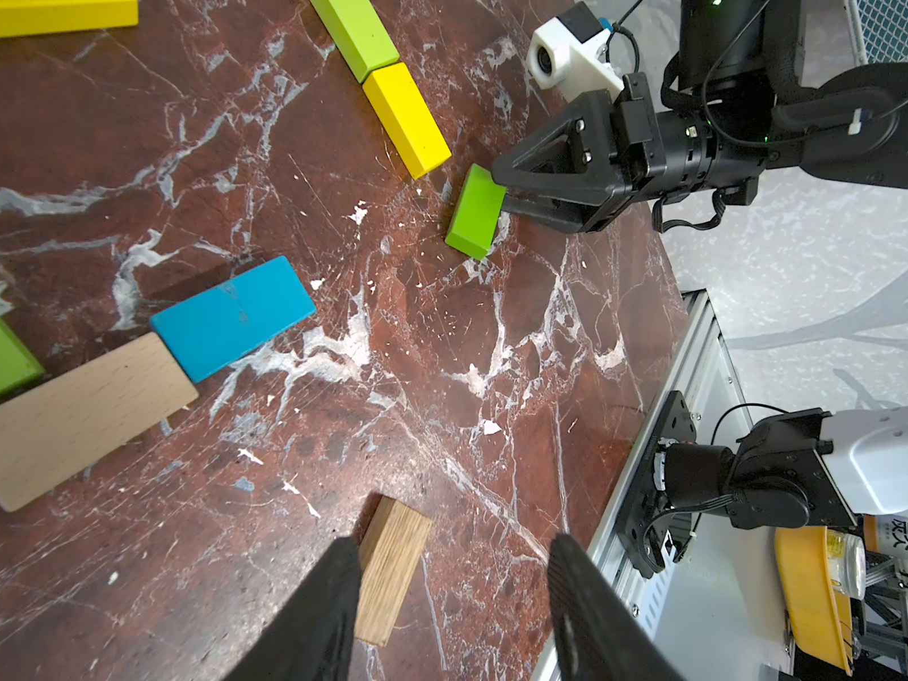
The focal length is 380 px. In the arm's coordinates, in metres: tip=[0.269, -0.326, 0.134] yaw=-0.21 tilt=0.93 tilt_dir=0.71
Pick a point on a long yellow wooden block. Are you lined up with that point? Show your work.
Long yellow wooden block: pixel (390, 551)
Going straight down, the gripper lands at: (296, 494)
Error right in the picture: about 0.046 m
Error up in the picture: about -0.029 m
Picture right, in the arm's axes = (cos(yaw), sin(yaw)) = (cos(-0.21), sin(-0.21)) = (0.978, -0.208)
Picture up, in the arm's axes = (-sin(yaw), cos(yaw)) = (0.208, 0.978)
Move = error right * picture right + error up * picture up = 0.046 * (0.978, -0.208) + (-0.029) * (0.208, 0.978) = (0.039, -0.038) m
New position = tip + move = (0.269, -0.326) + (0.039, -0.038) = (0.308, -0.364) m
Length of the move = sqrt(0.039^2 + (-0.038)^2) = 0.054 m
Lined up (within 0.02 m)? 0.054 >= 0.02, so no
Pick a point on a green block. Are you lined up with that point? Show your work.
Green block: pixel (360, 36)
Going straight down, the gripper lands at: (296, 494)
Error right in the picture: about 0.008 m
Error up in the picture: about 0.244 m
Picture right, in the arm's axes = (cos(yaw), sin(yaw)) = (cos(-0.21), sin(-0.21)) = (0.978, -0.208)
Picture up, in the arm's axes = (-sin(yaw), cos(yaw)) = (0.208, 0.978)
Move = error right * picture right + error up * picture up = 0.008 * (0.978, -0.208) + 0.244 * (0.208, 0.978) = (0.059, 0.237) m
New position = tip + move = (0.269, -0.326) + (0.059, 0.237) = (0.328, -0.089) m
Length of the move = sqrt(0.059^2 + 0.237^2) = 0.244 m
Lined up (within 0.02 m)? 0.244 >= 0.02, so no
